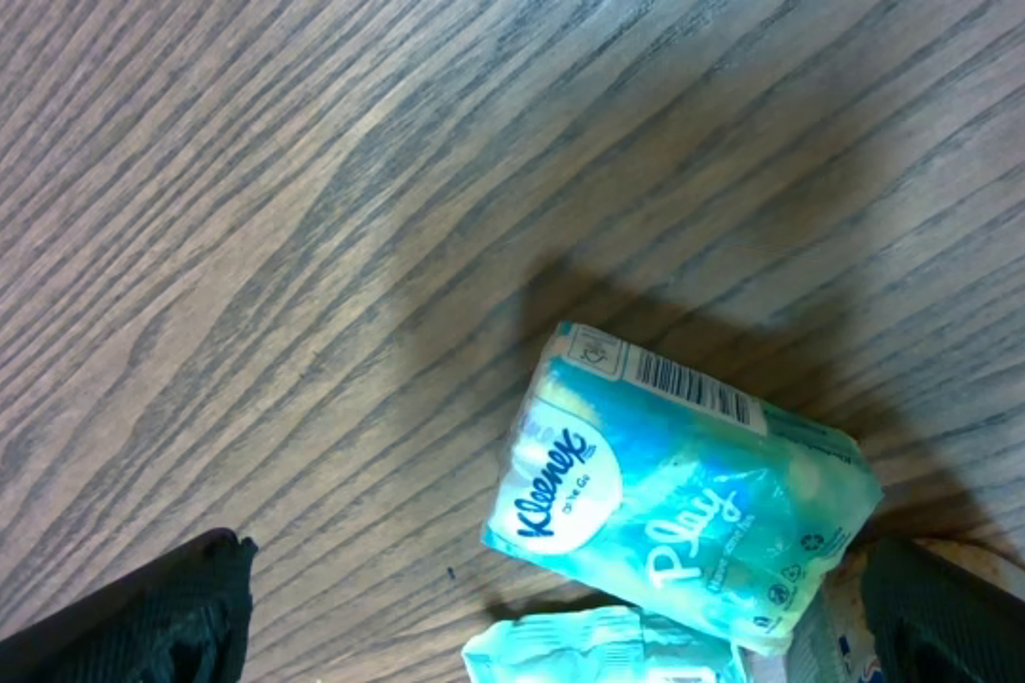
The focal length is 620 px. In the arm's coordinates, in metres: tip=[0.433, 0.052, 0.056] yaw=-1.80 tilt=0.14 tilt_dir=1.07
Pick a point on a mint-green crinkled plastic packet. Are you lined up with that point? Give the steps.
Mint-green crinkled plastic packet: at (684, 496)
Where the gripper would land: (593, 446)
Error right in the picture ≈ 0.019 m
Error up in the picture ≈ -0.010 m
Picture right, in the arm's axes = (cos(yaw), sin(yaw)) = (cos(-1.80), sin(-1.80)) = (-0.227, -0.974)
Picture up, in the arm's axes = (-sin(yaw), cos(yaw)) = (0.974, -0.227)
Move = error right · picture right + error up · picture up = 0.019 · (-0.227, -0.974) + (-0.010) · (0.974, -0.227) = (-0.014, -0.016) m
Goal = tip + move = (0.433, 0.052) + (-0.014, -0.016) = (0.419, 0.036) m
Distance to move = √((-0.014)² + (-0.016)²) = 0.021 m
Lined up (within 0.02 m)? 0.021 ≥ 0.02, so no
